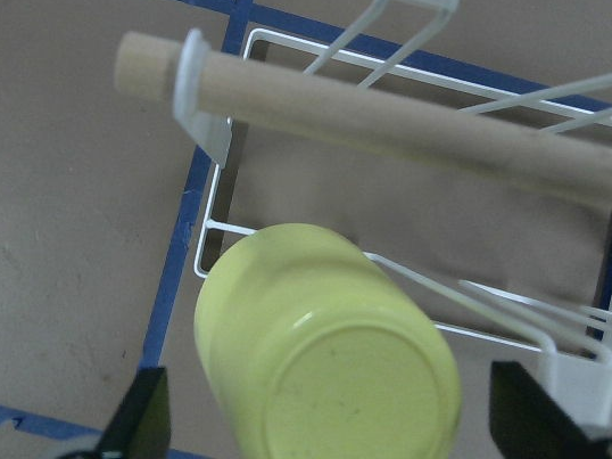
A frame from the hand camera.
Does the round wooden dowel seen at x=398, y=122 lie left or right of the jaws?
Right.

